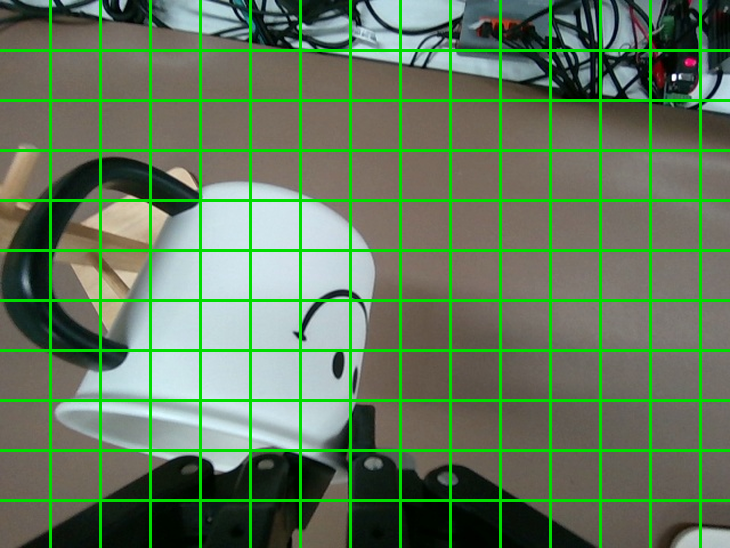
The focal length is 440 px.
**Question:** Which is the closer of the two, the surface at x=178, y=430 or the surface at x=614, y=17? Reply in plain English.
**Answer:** The surface at x=178, y=430 is closest.

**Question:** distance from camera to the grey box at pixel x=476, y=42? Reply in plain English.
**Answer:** Roughly 49.1 cm from the viewpoint.

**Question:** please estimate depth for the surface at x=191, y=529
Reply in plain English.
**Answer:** I'd estimate 10.2 cm.

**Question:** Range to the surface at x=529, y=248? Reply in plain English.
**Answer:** Somewhere near 49.2 cm.

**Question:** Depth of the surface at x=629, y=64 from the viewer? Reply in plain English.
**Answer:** Roughly 50.4 cm from the viewpoint.

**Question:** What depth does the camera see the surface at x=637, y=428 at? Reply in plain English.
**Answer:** Its depth is about 48.1 cm.

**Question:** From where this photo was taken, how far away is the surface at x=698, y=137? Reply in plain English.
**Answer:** I'd say 49.9 cm.

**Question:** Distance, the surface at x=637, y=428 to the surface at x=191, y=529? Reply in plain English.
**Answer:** My estimate is 51.7 cm.

